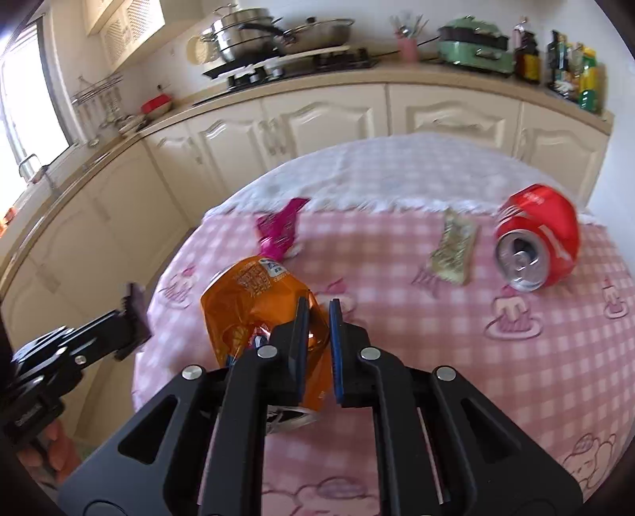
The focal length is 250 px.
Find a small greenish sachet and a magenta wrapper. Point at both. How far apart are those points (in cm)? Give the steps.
Small greenish sachet: at (455, 248), depth ≈ 18.8 cm
Magenta wrapper: at (279, 230), depth ≈ 19.8 cm
Offset in the image plane ≈ 14.9 cm
Depth offset = 19.8 − 18.8 = 1.0 cm
Total distance = √(offset in the image plane² + depth offset²) = √(14.9² + 1.0²) = 14.9 cm
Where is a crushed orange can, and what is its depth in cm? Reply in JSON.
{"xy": [245, 302], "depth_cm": 13.5}
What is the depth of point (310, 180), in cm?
31.2
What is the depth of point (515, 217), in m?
0.142
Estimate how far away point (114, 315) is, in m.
0.098
